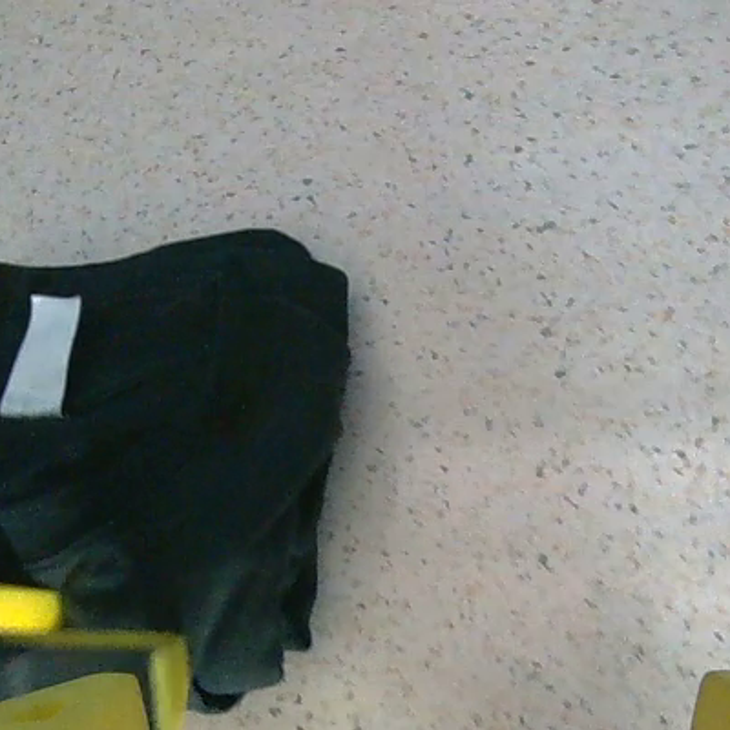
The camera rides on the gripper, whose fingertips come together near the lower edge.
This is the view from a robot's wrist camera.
gripper lateral delta to the small white label at (33, 393): left: 138 mm
remaining stroke from the jaw tips to the small white label at (33, 393): 171 mm
